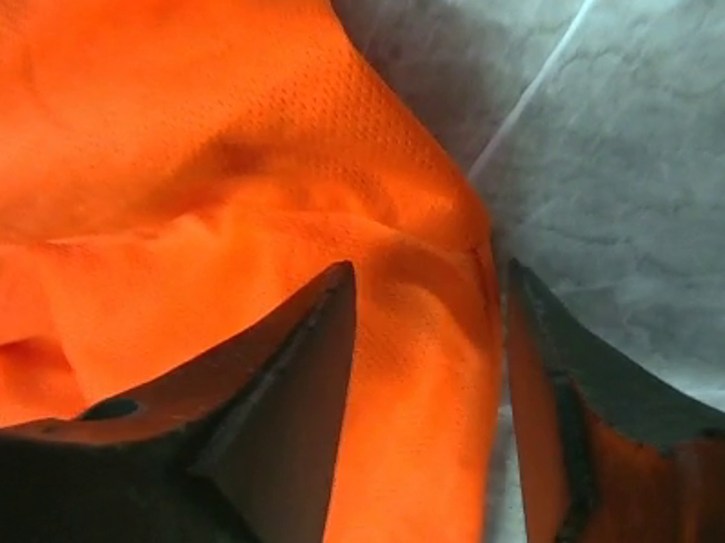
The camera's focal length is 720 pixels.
Query: State whether the orange cloth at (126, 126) appears left or right of the gripper.
Result: left
